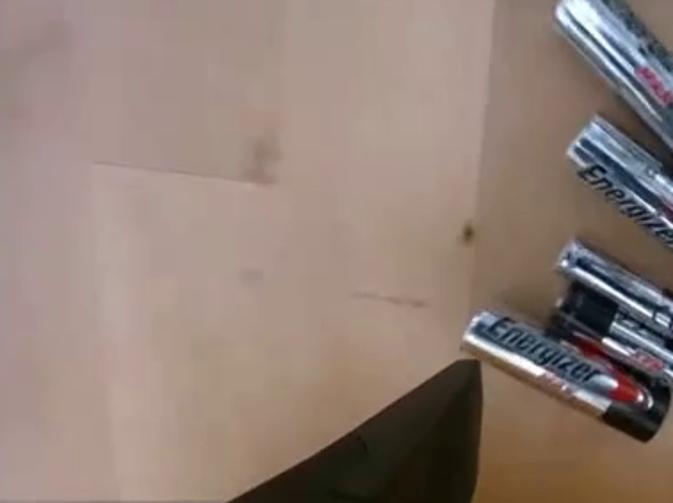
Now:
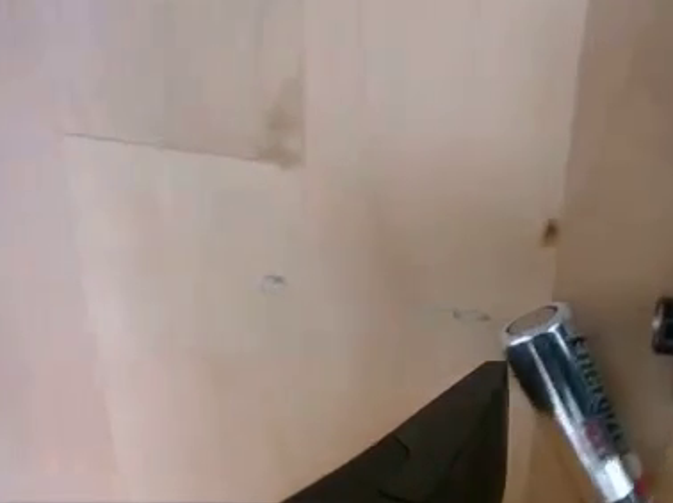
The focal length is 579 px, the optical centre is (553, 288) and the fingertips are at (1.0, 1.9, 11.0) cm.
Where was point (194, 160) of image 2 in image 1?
[193, 181]
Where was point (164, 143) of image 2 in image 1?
[169, 168]
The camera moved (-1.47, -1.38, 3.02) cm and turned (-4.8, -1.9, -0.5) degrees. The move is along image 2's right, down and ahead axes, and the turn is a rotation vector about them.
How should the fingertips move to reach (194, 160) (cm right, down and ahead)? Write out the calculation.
Match in image 1: (193, 181)
Lens distortion: small
With the camera's turn undone = (193, 181) rotated by (4.8, 1.9, 0.5) degrees = (214, 130)
Disparity in y = 130 - 160 = -30 px
Pixels from centre = 130 - 288 = -158 px
Depth = (focal length * move down - pixels from centre * move ahead) / disparity = (579 * (-1.38) - (-158) * 3.02) / (-30) = (-799.02 - (-477.16)) / (-30) = -321.86 / (-30) = 10.7 cm
Right of the camera = (x - centre x) * depth / focal length = (194 - 553) * 10.7 / 579 = -6.6 cm
Down from the camera = (y - centre y) * depth / focal length = (160 - 288) * 10.7 / 579 = -2.4 cm
From the fingertips = (right, down, depth) - fingertips = (-6.6, -2.4, 10.7) - (1.0, 1.9, 11.0) = (-7.6, -4.3, -0.3) cm
Between the fingers? no
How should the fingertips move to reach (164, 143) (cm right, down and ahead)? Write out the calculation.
Match in image 1: (169, 168)
Lens distortion: small
With the camera's turn undone = (169, 168) rotated by (4.8, 1.9, 0.5) degrees = (190, 116)
Disparity in y = 116 - 143 = -27 px
Pixels from centre = 116 - 288 = -172 px
Depth = (focal length * move down - pixels from centre * move ahead) / disparity = (579 * (-1.38) - (-172) * 3.02) / (-27) = (-799.02 - (-519.44)) / (-27) = -279.58 / (-27) = 10.4 cm
Right of the camera = (x - centre x) * depth / focal length = (164 - 553) * 10.4 / 579 = -7.0 cm
Down from the camera = (y - centre y) * depth / focal length = (143 - 288) * 10.4 / 579 = -2.6 cm
From the fingertips = (right, down, depth) - fingertips = (-7.0, -2.6, 10.4) - (1.0, 1.9, 11.0) = (-8.0, -4.5, -0.6) cm
Between the fingers? no
